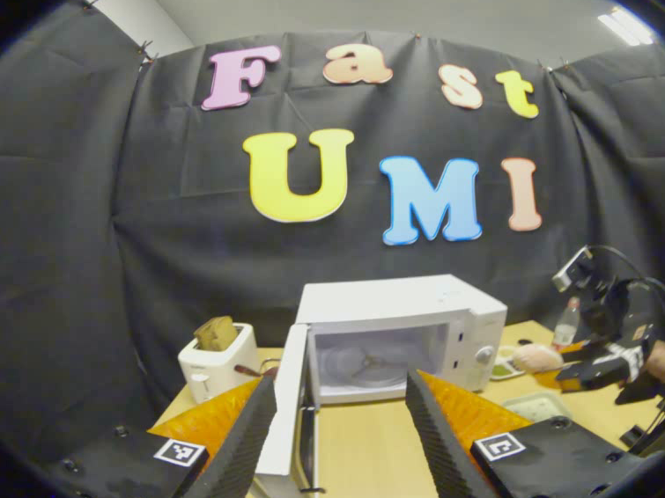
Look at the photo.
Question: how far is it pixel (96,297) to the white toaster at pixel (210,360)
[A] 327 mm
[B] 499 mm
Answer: B

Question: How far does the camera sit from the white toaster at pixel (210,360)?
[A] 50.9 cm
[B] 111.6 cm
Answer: A

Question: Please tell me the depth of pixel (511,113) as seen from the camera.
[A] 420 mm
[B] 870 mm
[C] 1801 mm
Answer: B

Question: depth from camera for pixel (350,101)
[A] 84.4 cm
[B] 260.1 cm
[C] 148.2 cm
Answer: A

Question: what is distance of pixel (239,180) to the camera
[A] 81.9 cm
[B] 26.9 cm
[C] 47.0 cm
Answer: A

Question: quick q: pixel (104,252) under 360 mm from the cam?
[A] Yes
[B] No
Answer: B

